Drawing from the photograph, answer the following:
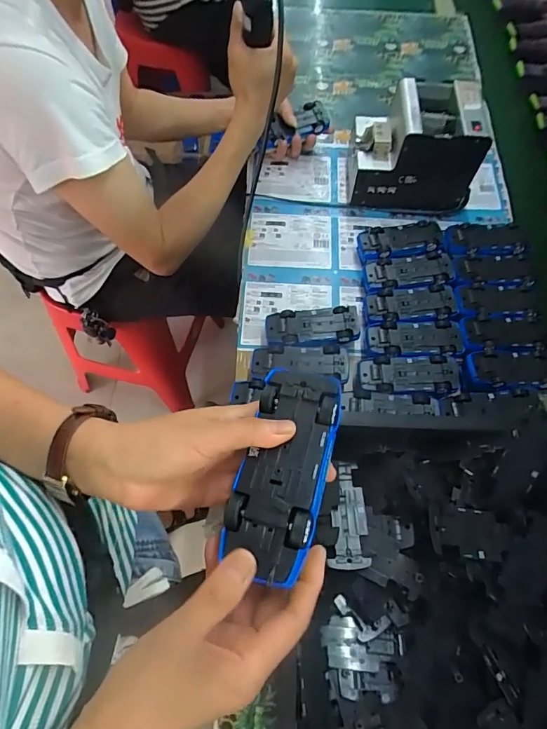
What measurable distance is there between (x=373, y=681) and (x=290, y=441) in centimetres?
34.4

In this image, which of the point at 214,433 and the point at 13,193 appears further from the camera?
the point at 13,193

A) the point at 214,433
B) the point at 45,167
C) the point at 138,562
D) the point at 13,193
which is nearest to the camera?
the point at 214,433

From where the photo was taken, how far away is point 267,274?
0.699 metres

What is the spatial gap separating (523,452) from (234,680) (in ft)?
1.375

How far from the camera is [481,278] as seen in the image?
669mm

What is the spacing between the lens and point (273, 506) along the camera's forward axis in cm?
26.1

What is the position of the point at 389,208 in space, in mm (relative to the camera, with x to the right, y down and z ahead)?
(205, -275, 774)

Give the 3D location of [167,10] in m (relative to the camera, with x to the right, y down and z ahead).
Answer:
(-0.323, -1.076, 1.333)

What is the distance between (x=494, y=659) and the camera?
43.2cm

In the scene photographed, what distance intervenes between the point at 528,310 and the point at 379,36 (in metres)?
0.925

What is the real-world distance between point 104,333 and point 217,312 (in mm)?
236

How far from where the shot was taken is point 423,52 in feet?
3.498

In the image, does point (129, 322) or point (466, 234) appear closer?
point (466, 234)

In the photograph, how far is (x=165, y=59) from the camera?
4.573 feet

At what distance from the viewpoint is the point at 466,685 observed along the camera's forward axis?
0.448m

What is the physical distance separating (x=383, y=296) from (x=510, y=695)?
1.580 ft

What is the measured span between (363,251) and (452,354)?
0.707 feet

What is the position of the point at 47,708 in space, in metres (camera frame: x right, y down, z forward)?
(-0.122, 0.186, 0.237)

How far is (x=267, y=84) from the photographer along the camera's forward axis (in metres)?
0.622

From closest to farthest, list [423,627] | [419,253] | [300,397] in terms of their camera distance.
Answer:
[300,397] → [423,627] → [419,253]

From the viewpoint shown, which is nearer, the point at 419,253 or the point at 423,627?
the point at 423,627

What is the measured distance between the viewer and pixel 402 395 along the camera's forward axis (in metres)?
0.578
